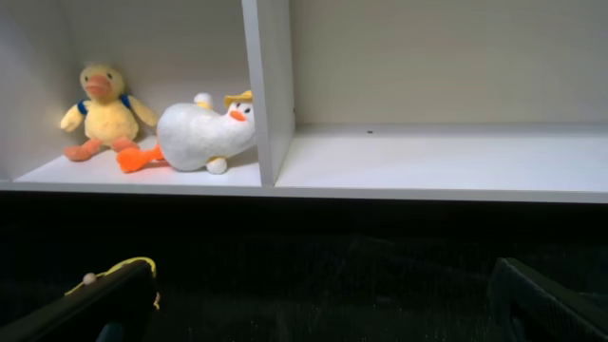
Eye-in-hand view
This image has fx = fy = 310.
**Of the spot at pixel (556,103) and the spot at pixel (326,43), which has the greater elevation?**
the spot at pixel (326,43)

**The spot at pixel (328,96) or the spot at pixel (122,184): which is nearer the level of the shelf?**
the spot at pixel (122,184)

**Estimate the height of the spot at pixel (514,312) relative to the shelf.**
8.5 cm

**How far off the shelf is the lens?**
16.1 cm

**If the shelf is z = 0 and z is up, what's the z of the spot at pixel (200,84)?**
7.0 cm

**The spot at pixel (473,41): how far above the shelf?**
11.6 cm

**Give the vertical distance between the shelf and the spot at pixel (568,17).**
14.1 cm

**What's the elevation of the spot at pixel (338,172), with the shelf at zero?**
0.0 cm

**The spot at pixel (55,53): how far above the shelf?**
12.3 cm

